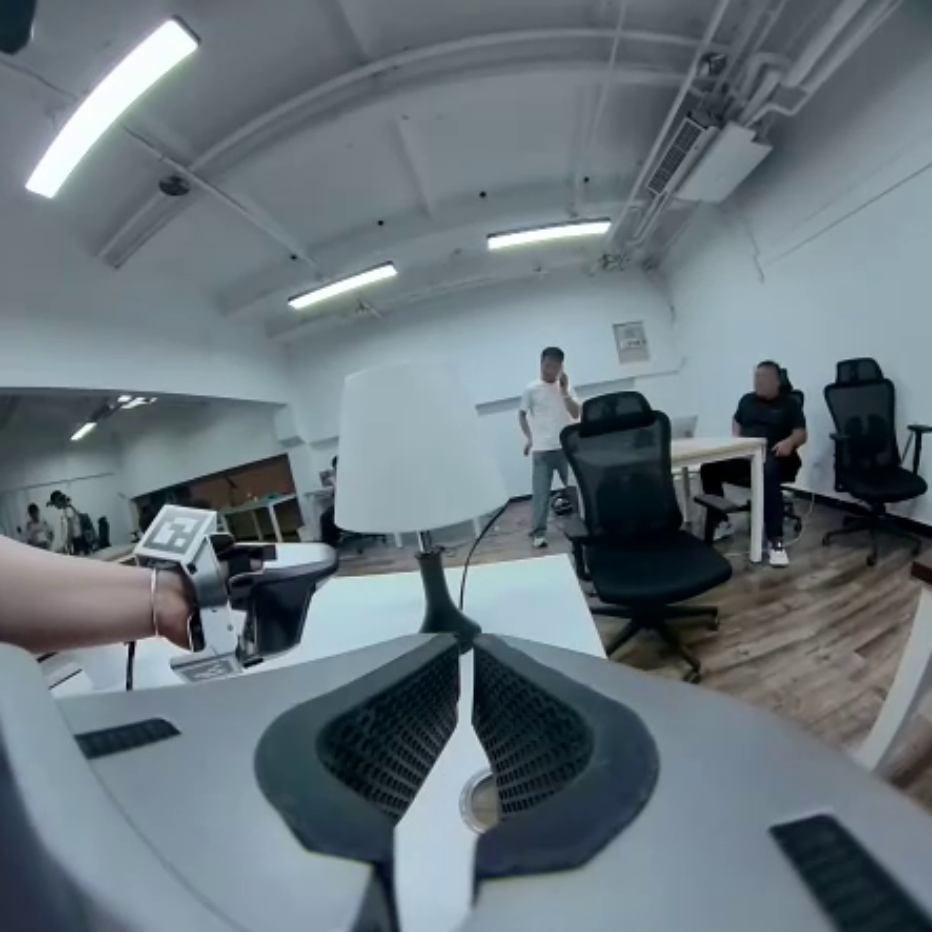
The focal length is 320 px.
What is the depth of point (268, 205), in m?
2.105
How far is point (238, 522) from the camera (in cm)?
477.9
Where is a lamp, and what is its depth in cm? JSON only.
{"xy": [415, 451], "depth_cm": 32.3}
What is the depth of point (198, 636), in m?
0.204
